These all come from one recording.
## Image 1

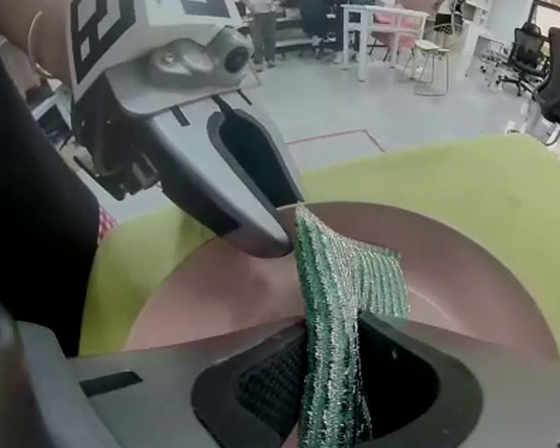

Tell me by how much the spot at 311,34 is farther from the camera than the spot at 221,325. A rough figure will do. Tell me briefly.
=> 8ft.
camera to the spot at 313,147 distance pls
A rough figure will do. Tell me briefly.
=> About 5ft.
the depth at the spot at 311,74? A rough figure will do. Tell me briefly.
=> Close to 7ft.
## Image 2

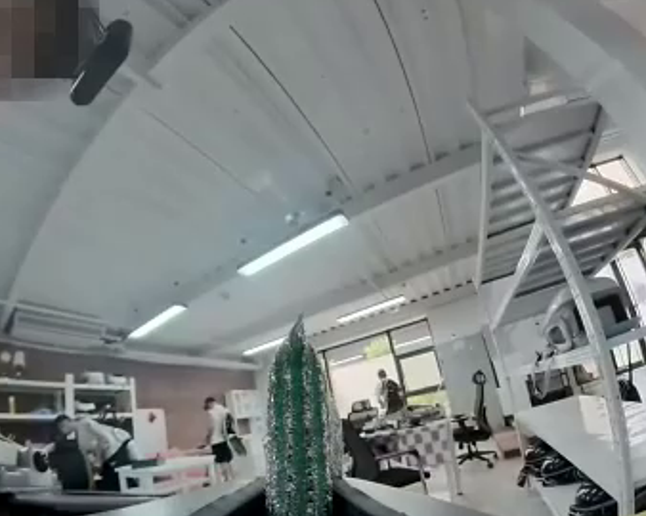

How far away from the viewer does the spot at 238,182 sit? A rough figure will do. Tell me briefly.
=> Its depth is about 8ft.
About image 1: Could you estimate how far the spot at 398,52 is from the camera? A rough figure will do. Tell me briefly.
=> It's roughly 7ft from the lens.
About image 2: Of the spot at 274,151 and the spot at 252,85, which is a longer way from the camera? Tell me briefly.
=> I think the spot at 274,151.
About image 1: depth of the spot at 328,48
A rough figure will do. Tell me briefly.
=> That's 9ft.
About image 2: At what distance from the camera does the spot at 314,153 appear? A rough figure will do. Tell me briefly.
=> It's 8ft away.
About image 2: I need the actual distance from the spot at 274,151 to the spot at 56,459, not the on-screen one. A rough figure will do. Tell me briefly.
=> About 13ft.
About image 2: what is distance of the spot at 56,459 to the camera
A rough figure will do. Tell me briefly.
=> Somewhere near 6ft.
